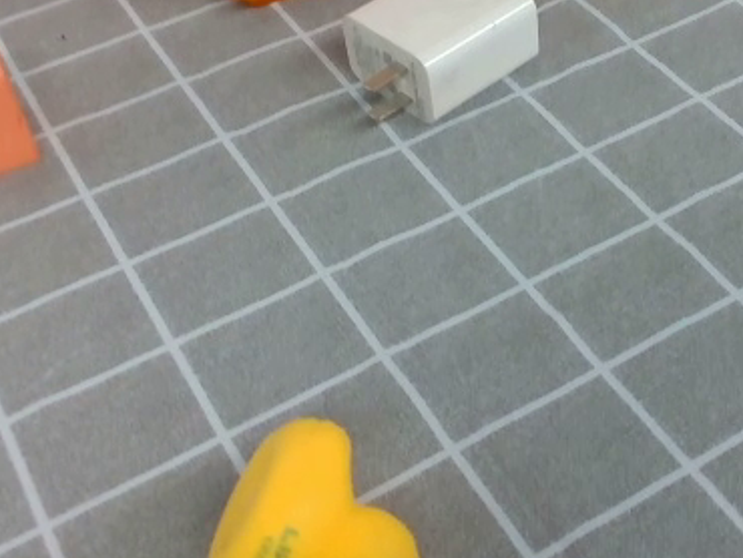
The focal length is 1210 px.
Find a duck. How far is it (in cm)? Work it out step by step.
Pixel: (310, 550)
Edge pixels: (225, 506), (417, 547)
Span in the image = √((417 - 225)² + (547 - 506)²) = 196 px
Real span ≈ 4.5 cm
Depth = focal length × real span / span in the image = 1210 × 4.5 / 196 = 27.8 cm
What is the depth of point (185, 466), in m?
0.32
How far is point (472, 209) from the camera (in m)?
0.39
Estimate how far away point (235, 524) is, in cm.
26.8
